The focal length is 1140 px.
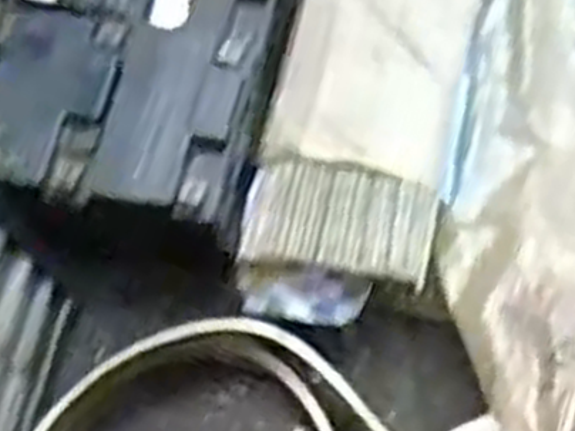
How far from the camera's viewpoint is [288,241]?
0.64 metres

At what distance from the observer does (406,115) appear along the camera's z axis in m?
0.68

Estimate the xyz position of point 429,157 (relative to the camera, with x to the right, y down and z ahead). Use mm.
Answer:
(83, -34, 669)

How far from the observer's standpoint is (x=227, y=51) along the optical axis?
67.1cm

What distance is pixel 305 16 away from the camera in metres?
0.69

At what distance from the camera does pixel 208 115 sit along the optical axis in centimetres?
65.1

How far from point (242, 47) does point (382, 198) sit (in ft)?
0.40

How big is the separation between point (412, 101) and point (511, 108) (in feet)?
0.22

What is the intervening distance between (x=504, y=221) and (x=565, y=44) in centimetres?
13.8

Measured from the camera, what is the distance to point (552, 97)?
28.08 inches

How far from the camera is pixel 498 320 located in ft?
2.06

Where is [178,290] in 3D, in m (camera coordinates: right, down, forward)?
(-0.064, 0.046, 0.719)

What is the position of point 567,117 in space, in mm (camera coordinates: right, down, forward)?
(177, -63, 710)

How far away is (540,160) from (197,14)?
221 millimetres

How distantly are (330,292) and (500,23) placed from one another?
211 mm

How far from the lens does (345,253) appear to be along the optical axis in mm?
635

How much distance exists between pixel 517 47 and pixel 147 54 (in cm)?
22.8

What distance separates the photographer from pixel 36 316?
2.181 ft
